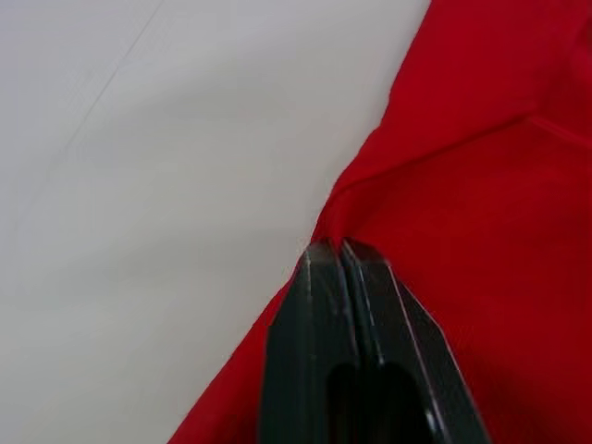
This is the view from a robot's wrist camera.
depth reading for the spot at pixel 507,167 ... 10.2 cm
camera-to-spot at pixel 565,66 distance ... 10.3 cm
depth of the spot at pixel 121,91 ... 18.7 cm
